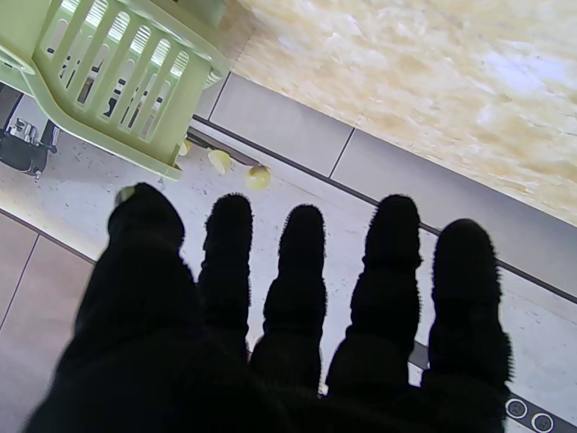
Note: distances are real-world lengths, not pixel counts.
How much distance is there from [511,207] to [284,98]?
0.41 m

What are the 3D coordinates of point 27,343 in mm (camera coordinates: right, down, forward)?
(-511, 249, 642)

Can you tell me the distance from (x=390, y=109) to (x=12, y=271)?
2.441 feet

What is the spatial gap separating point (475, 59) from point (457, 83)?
4.1cm

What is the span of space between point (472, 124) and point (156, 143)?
1.061 ft

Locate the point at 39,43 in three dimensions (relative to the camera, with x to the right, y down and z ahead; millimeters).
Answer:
(-198, -138, 266)

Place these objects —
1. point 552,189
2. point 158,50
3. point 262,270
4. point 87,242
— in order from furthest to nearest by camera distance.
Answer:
point 87,242 → point 262,270 → point 552,189 → point 158,50

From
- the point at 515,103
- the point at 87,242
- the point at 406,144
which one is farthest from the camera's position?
the point at 87,242

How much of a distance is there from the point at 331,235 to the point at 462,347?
0.45 m

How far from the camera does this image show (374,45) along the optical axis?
0.943ft

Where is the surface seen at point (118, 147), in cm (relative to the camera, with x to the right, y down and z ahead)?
(-16.1, -6.5, 31.5)

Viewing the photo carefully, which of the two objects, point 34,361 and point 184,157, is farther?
point 34,361

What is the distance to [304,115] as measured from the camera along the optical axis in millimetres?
555

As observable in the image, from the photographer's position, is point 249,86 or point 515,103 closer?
point 515,103

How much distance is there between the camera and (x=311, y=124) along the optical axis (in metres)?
0.55

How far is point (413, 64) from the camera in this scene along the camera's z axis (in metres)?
0.28

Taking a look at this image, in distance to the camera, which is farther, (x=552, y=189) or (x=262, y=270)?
(x=262, y=270)

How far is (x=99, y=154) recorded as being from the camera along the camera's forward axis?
0.61 meters

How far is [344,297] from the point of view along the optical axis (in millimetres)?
539

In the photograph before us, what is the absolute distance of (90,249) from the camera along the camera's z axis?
0.62 meters

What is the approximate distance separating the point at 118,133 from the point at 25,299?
0.53 m

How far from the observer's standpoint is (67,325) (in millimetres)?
630

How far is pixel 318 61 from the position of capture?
1.206ft
